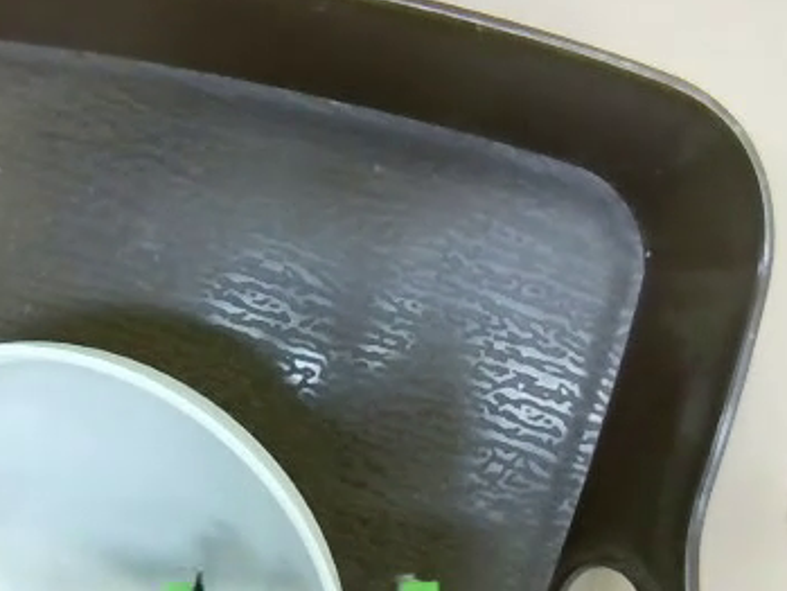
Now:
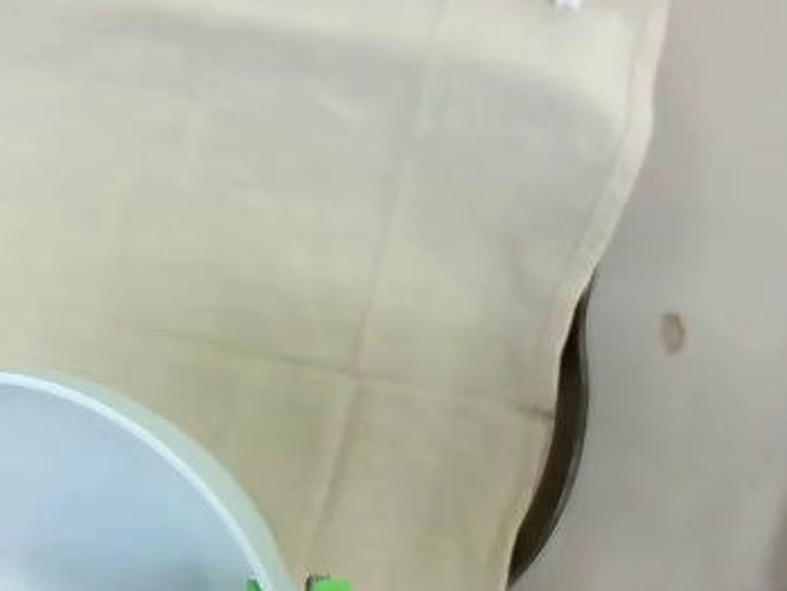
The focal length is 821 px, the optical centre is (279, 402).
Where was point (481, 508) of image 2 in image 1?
out of view
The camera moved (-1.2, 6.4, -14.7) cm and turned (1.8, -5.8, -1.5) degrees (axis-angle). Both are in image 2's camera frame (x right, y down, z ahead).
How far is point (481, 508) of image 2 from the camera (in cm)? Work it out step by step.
Same point in image 1: out of view, so can't triangulate
Depth by eye ~ 32.4 cm
